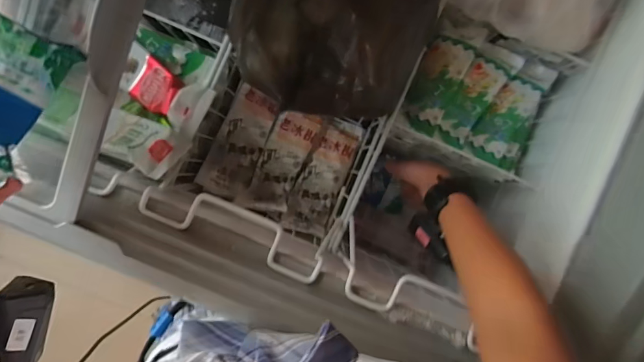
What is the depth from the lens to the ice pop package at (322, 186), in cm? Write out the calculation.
Edge pixels: (342, 122), (301, 232)
Real size parallel to the image plane ≈ 16.7 cm
Apparent size = sqrt((342 - 301)^2 + (232 - 122)^2) = 117 px
Focal length ≈ 380 px
Depth = focal length * real size / apparent size = 380 * 16.7 / 117 = 54.2 cm
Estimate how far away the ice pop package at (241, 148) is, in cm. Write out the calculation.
Edge pixels: (264, 95), (216, 194)
Real size parallel to the image plane ≈ 15.5 cm
Apparent size = sqrt((264 - 216)^2 + (194 - 95)^2) = 110 px
Depth = focal length * real size / apparent size = 380 * 15.5 / 110 = 53.5 cm
